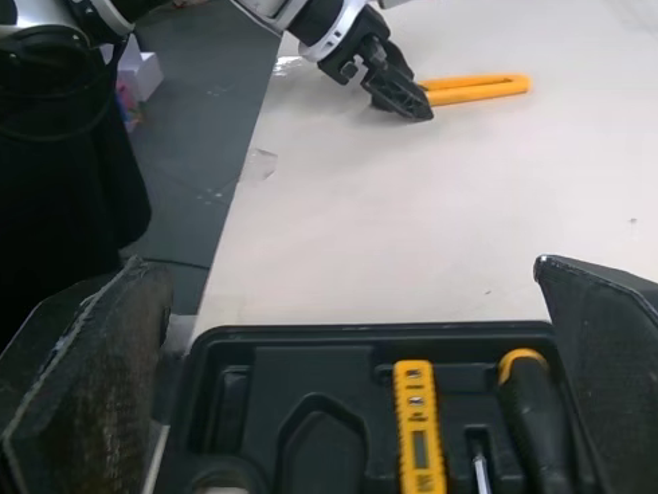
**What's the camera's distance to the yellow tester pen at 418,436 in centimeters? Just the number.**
23.2

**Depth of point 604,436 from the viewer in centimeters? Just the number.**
8.0

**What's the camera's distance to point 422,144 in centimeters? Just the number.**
41.5

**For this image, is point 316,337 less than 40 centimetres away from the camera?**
yes

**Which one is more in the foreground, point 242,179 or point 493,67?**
point 242,179

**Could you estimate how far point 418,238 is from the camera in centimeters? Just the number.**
34.3

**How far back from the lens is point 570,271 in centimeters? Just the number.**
9.1

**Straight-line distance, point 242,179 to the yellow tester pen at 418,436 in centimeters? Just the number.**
24.0

